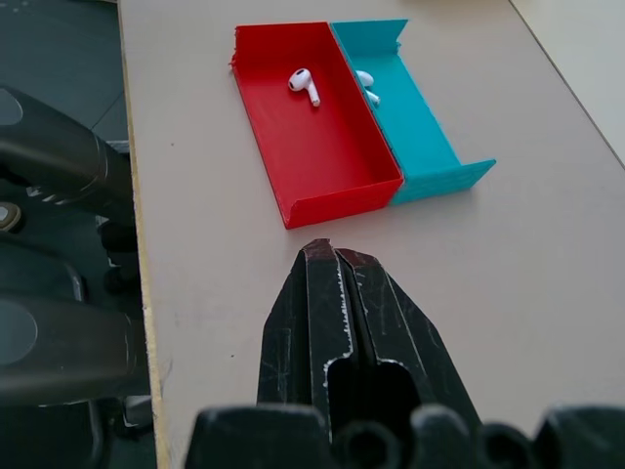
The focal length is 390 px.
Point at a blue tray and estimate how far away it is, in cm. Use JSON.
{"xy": [439, 160], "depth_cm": 29.1}
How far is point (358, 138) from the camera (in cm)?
27.8
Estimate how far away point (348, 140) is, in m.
0.282
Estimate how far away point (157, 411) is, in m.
0.185
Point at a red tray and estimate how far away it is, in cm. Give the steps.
Pixel: (330, 165)
Opposite edges: (255, 135), (365, 98)
Size in the image = √((365 − 255)² + (135 − 98)²) = 116 px
Actual size ≈ 8.2 cm
Depth = focal length × actual size ÷ size in the image = 390 × 8.2 ÷ 116 = 27.6 cm
